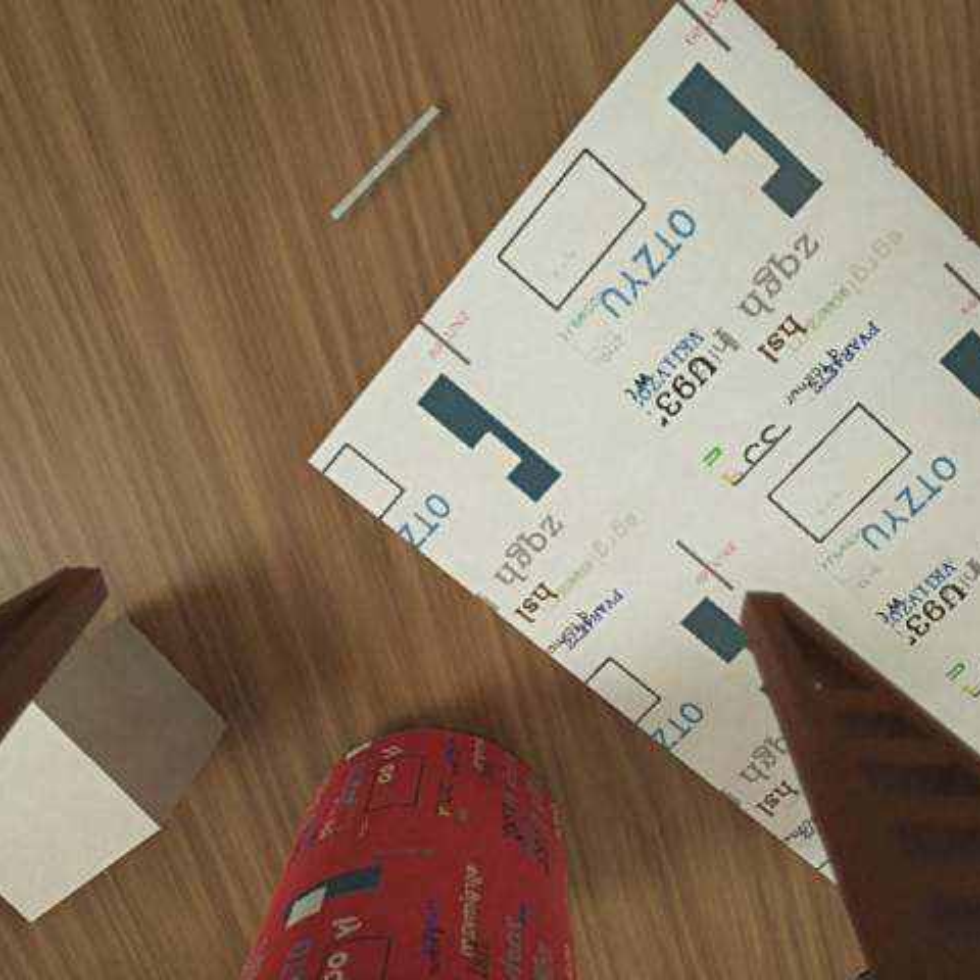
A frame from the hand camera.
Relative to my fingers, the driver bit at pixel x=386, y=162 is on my left.
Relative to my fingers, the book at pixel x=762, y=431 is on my right.
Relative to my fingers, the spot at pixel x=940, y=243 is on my right.
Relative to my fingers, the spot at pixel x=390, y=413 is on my left.
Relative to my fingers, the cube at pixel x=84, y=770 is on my left.
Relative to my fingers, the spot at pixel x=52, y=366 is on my left.
